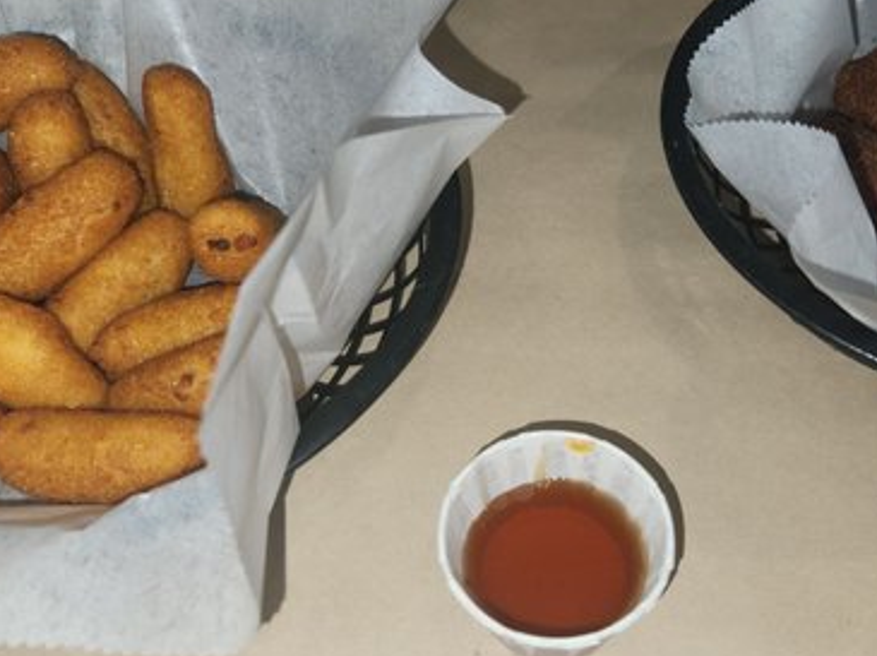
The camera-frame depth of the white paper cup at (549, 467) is 48.3 cm.
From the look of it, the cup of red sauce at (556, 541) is 47.4 cm from the camera.
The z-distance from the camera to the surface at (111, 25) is 54.7 cm.
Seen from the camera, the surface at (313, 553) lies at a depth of 49.7 cm.
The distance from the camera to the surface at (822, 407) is 52.8 cm.
